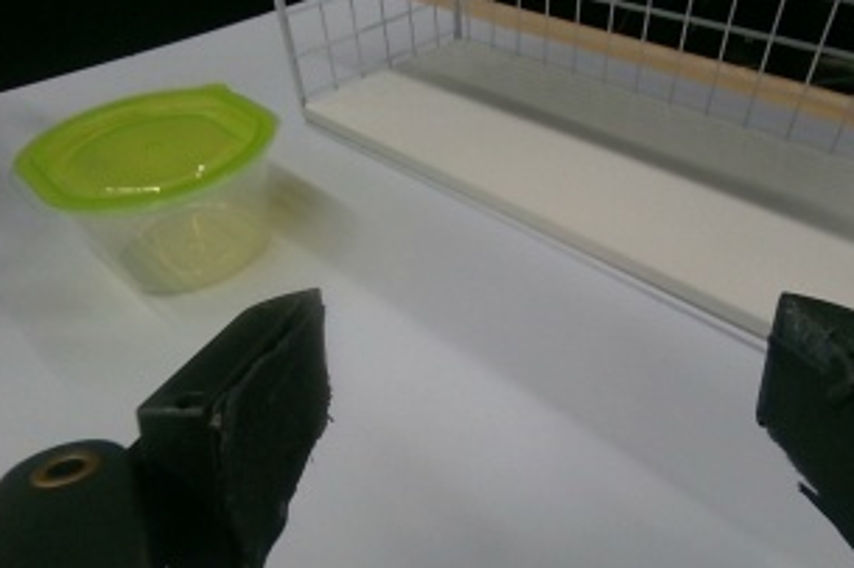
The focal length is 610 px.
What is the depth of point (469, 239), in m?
0.317
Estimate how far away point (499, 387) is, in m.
0.245
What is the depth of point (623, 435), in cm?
22.8
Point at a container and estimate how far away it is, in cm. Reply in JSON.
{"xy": [149, 169], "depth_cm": 25.9}
